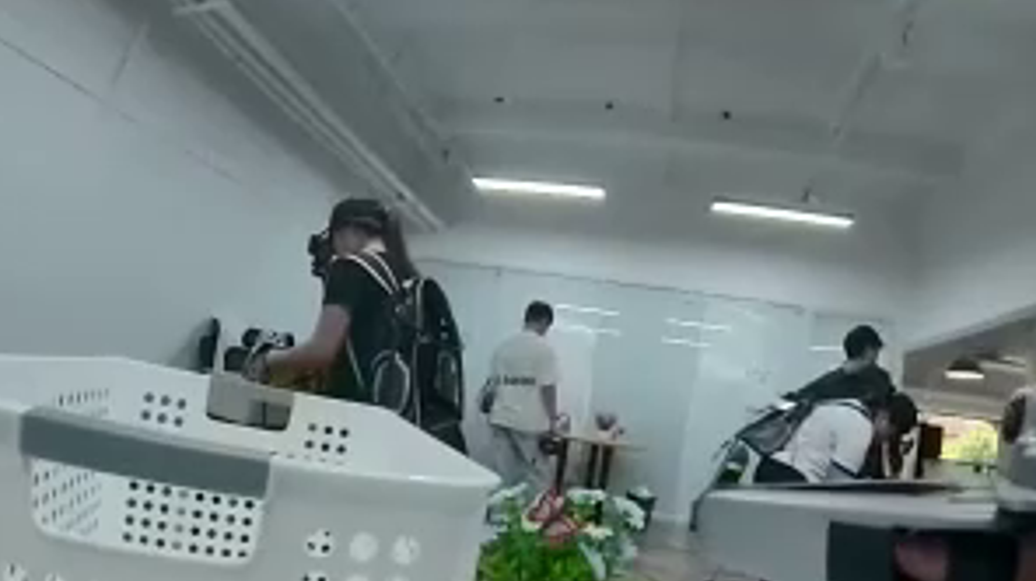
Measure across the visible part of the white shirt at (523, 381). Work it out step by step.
Actual span ≈ 63.7 cm
Endpoints: (523, 334), (523, 428)
Span in pixels = 428 − 334 = 94 px
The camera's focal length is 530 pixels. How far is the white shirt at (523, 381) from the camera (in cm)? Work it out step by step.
Depth = focal length × actual span ÷ span in pixels = 530 × 63.7 ÷ 94 = 359.2 cm
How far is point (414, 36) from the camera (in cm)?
389.9
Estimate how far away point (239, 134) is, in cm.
336.6
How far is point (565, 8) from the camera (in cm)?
338.7
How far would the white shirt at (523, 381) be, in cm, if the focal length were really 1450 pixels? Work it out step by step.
Depth = focal length × actual span ÷ span in pixels = 1450 × 63.7 ÷ 94 = 982.6 cm
